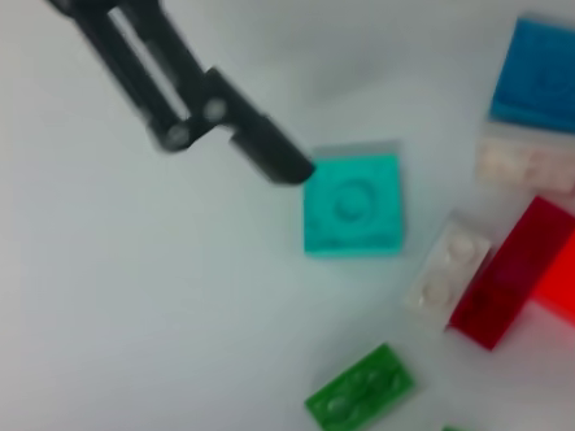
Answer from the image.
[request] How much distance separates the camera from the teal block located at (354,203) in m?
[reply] 0.256
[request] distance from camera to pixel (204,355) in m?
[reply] 0.259
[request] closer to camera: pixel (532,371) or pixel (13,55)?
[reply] pixel (532,371)
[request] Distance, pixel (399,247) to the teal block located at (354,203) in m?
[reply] 0.020
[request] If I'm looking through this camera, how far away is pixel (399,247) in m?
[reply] 0.251
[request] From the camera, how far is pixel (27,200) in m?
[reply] 0.280
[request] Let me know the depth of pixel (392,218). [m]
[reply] 0.253
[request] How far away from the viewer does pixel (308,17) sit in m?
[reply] 0.282
